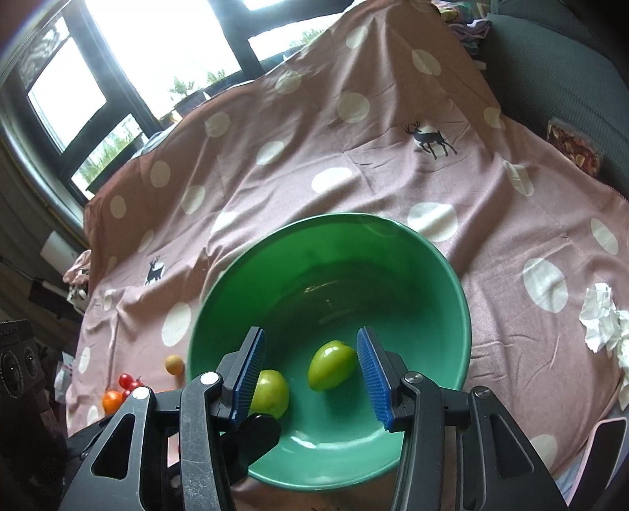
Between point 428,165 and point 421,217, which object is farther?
point 428,165

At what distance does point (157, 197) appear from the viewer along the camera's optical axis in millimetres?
532

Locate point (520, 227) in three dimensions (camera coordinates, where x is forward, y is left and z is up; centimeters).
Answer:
(22.1, -26.2, 5.5)

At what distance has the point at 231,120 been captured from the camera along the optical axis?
48.1cm

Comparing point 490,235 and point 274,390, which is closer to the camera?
point 274,390

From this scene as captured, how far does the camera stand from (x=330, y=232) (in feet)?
0.717

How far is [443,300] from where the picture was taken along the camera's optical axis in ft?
0.481

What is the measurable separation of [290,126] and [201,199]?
0.253 metres

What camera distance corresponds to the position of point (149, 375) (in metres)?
0.279

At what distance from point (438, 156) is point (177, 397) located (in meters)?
0.439

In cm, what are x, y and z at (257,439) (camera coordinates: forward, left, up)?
(8.0, 2.3, -6.9)

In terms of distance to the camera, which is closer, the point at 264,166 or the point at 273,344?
the point at 273,344

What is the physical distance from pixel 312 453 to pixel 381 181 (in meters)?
0.350

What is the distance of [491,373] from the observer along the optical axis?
5.79 inches

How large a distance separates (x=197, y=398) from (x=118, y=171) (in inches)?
30.21

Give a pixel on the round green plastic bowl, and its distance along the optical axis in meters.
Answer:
(452, 283), 0.128 meters

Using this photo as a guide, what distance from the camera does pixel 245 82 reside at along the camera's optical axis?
48.4 centimetres

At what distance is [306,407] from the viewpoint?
190 millimetres
